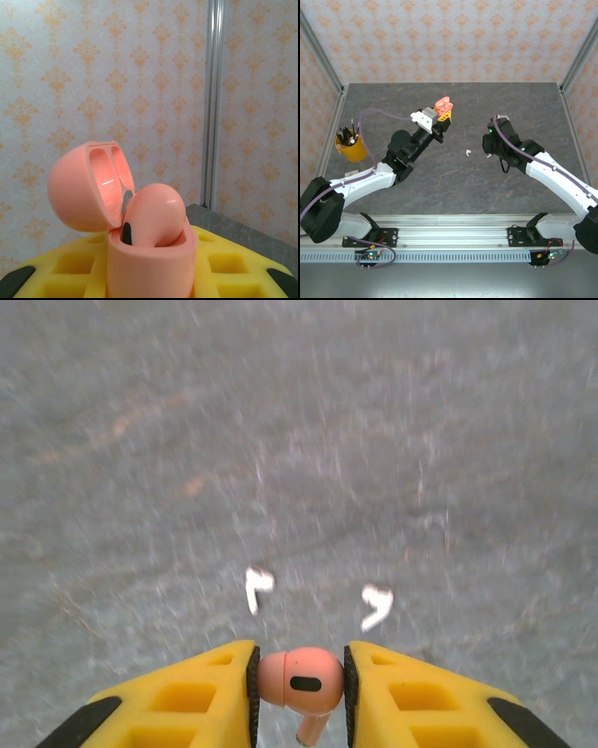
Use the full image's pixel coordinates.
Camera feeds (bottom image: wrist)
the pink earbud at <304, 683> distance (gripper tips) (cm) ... 0.8
